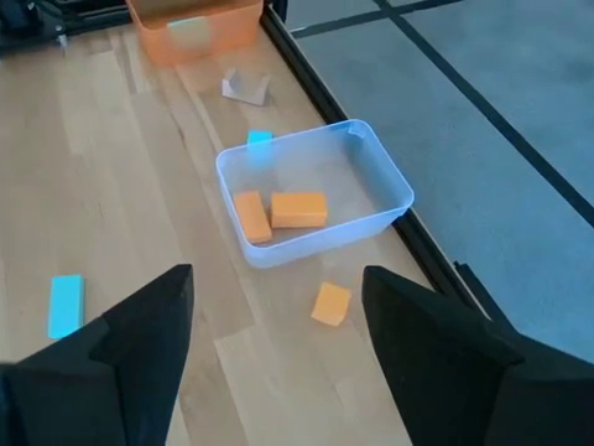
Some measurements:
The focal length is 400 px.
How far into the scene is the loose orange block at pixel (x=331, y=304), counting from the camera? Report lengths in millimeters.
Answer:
399 millimeters
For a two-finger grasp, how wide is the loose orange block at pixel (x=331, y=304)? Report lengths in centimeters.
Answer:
3.2 centimeters
